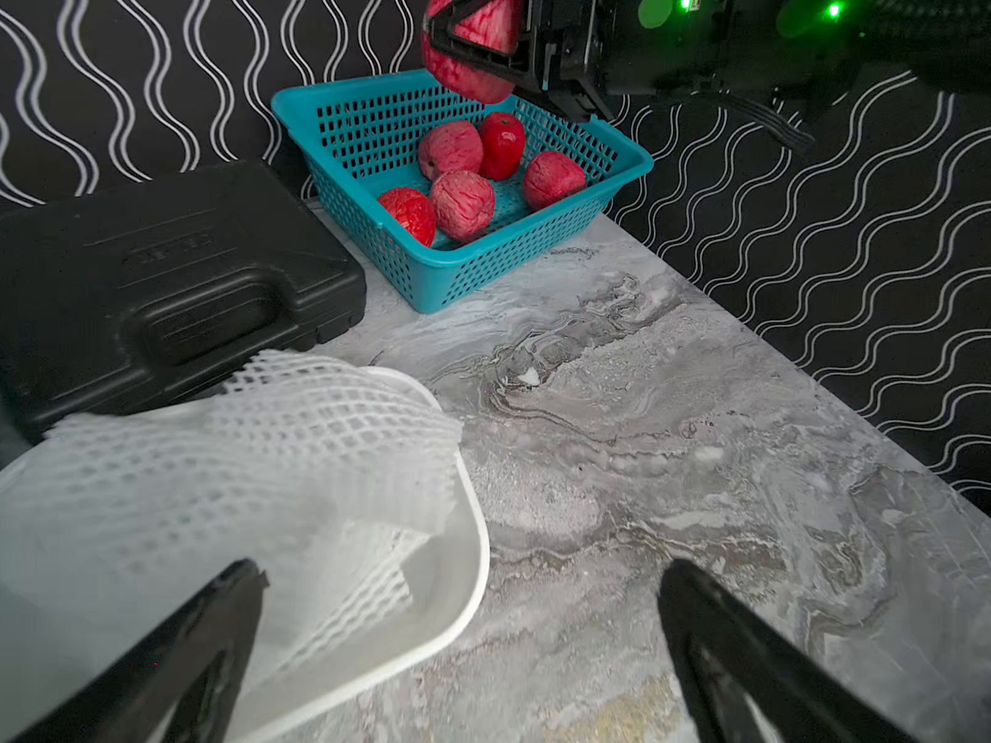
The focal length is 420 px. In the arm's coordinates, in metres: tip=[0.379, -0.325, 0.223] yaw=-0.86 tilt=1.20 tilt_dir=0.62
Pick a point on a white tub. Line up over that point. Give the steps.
White tub: at (479, 547)
Where the gripper would land: (393, 680)
Offset right in the image ≈ 0.037 m
Offset up in the image ≈ 0.052 m
Image right, in the arm's axes = (cos(yaw), sin(yaw)) = (cos(-0.86), sin(-0.86)) = (0.652, -0.758)
Image up, in the arm's axes = (-sin(yaw), cos(yaw)) = (0.758, 0.652)
Move = offset right × image right + offset up × image up = 0.037 × (0.652, -0.758) + 0.052 × (0.758, 0.652) = (0.064, 0.006) m
Goal = tip + move = (0.379, -0.325) + (0.064, 0.006) = (0.443, -0.319) m
Distance to move = √(0.064² + 0.006²) = 0.064 m
Lined up before moving (within 0.02 m)? 0.064 ≥ 0.02, so no
